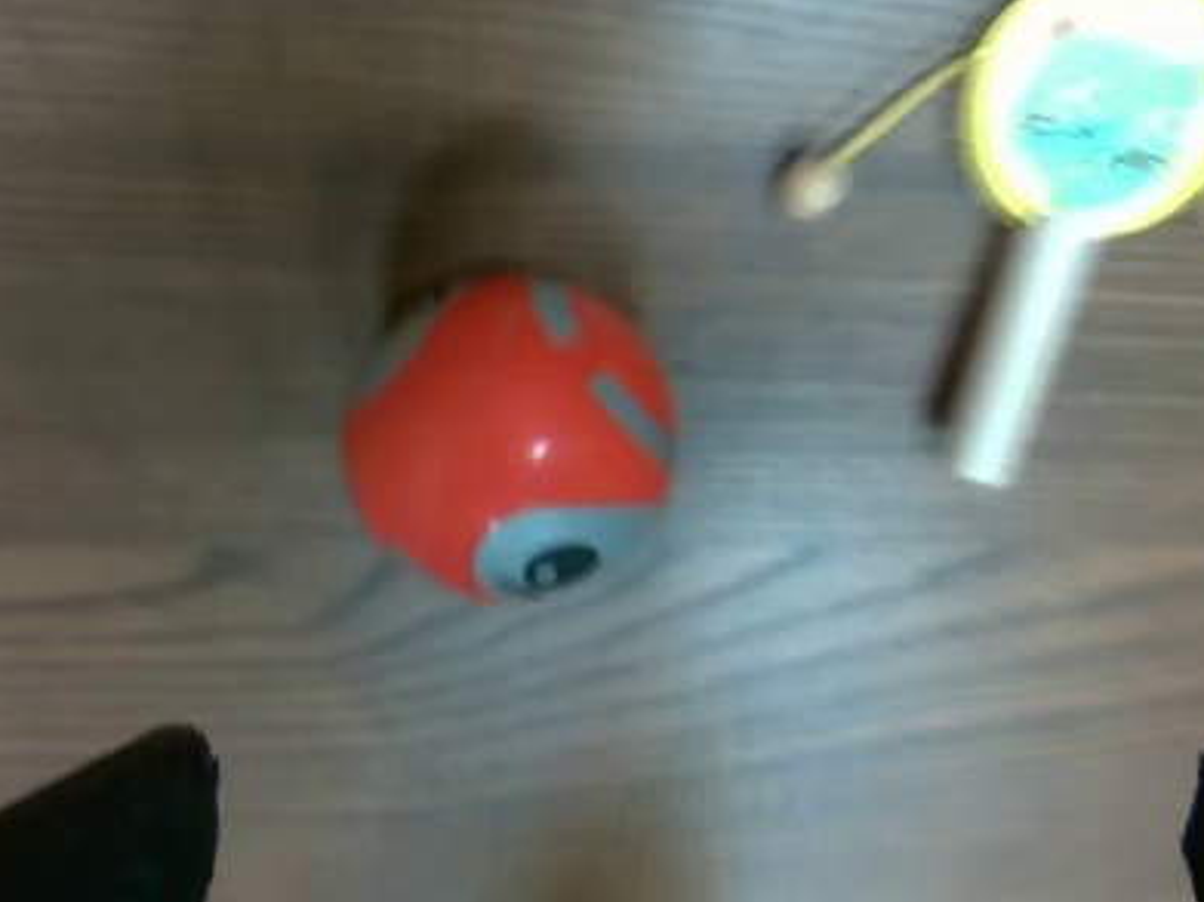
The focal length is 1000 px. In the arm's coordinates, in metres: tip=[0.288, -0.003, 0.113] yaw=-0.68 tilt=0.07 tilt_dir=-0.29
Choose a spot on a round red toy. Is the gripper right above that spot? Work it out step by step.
Round red toy: at (509, 432)
Going straight down, the gripper lands at: (673, 419)
Error right in the image ≈ -0.026 m
Error up in the image ≈ 0.006 m
Image right, in the arm's axes = (cos(yaw), sin(yaw)) = (cos(-0.68), sin(-0.68)) = (0.778, -0.629)
Image up, in the arm's axes = (-sin(yaw), cos(yaw)) = (0.629, 0.778)
Move = error right · image right + error up · image up = -0.026 · (0.778, -0.629) + 0.006 · (0.629, 0.778) = (-0.016, 0.021) m
New position = tip + move = (0.288, -0.003) + (-0.016, 0.021) = (0.272, 0.018) m
Length of the move = √((-0.016)² + 0.021²) = 0.026 m
Lined up (within 0.02 m)? 0.026 ≥ 0.02, so no
